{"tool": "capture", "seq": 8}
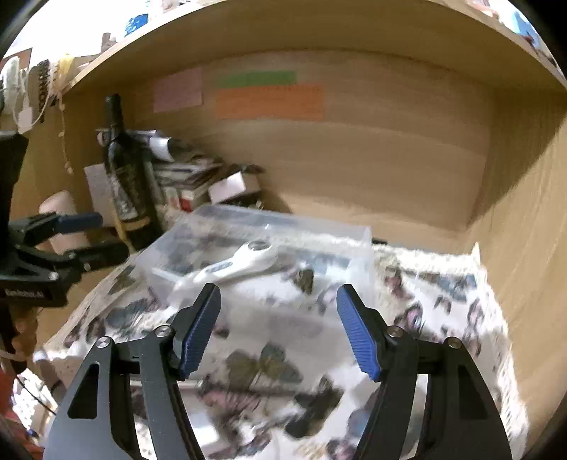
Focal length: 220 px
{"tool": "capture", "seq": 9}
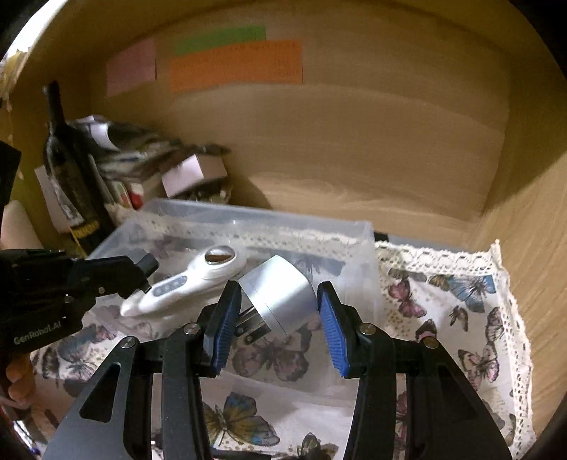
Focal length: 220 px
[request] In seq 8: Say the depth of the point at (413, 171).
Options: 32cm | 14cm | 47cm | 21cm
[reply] 32cm
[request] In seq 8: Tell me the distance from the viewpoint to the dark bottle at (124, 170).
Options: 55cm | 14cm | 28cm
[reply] 28cm
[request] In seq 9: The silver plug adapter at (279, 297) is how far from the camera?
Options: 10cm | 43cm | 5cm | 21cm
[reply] 10cm
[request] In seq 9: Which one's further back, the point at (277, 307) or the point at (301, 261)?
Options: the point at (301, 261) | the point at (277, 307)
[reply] the point at (301, 261)
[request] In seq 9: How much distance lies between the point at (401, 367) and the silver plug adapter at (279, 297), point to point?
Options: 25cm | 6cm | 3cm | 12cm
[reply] 6cm
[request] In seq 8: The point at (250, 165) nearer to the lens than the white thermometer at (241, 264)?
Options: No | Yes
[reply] No
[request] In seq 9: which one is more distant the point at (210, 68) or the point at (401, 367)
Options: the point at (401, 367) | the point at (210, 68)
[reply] the point at (210, 68)
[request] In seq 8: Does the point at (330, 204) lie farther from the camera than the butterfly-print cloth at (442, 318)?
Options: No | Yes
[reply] Yes
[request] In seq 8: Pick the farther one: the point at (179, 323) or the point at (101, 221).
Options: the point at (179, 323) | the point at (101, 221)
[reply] the point at (101, 221)
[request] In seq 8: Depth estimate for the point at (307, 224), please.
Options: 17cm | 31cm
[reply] 31cm
